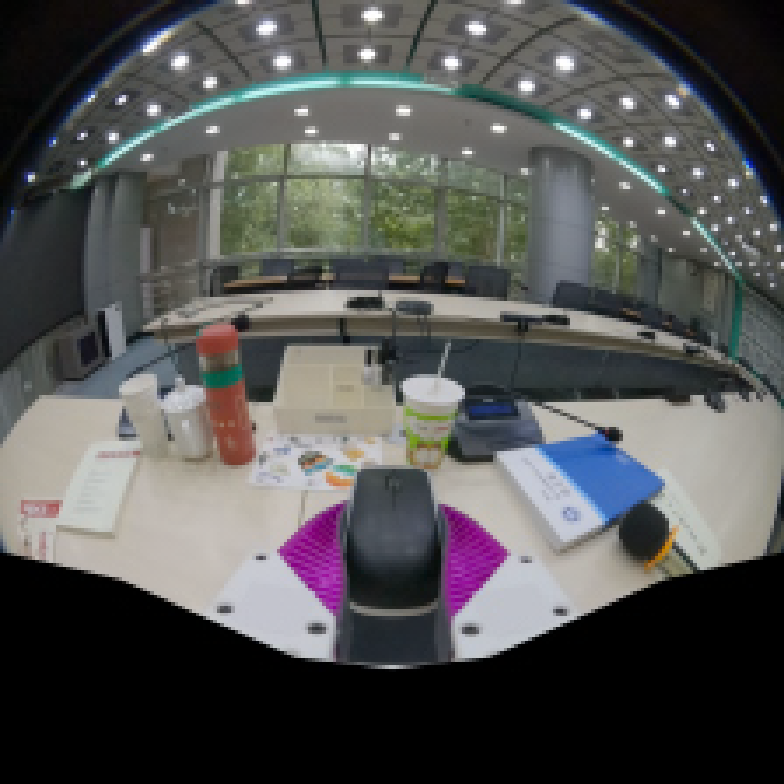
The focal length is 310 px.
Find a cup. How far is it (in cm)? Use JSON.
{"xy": [432, 404], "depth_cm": 41.0}
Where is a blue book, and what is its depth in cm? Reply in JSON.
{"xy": [579, 488], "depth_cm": 39.4}
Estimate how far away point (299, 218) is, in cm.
437.2
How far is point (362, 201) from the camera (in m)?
4.401
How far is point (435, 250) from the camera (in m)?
5.026
